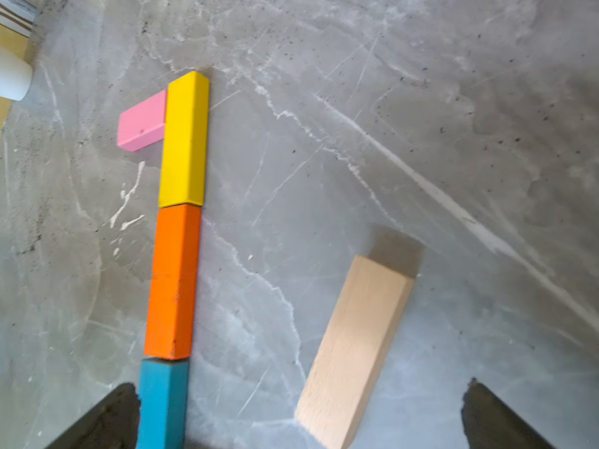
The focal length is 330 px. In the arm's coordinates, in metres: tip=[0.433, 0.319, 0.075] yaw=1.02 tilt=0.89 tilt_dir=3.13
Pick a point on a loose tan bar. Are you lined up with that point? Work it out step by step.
Loose tan bar: at (353, 357)
Going straight down, the gripper lands at: (360, 375)
Error right in the picture ~ -0.003 m
Error up in the picture ~ 0.006 m
Picture right, in the arm's axes = (cos(yaw), sin(yaw)) = (cos(1.02), sin(1.02)) = (0.523, 0.852)
Picture up, in the arm's axes = (-sin(yaw), cos(yaw)) = (-0.852, 0.523)
Move = error right * picture right + error up * picture up = -0.003 * (0.523, 0.852) + 0.006 * (-0.852, 0.523) = (-0.007, 0.001) m
Goal = tip + move = (0.433, 0.319) + (-0.007, 0.001) = (0.426, 0.320) m
Distance to move = sqrt((-0.007)**2 + 0.001**2) = 0.007 m
Lined up (within 0.02 m)? 0.007 < 0.02, so yes
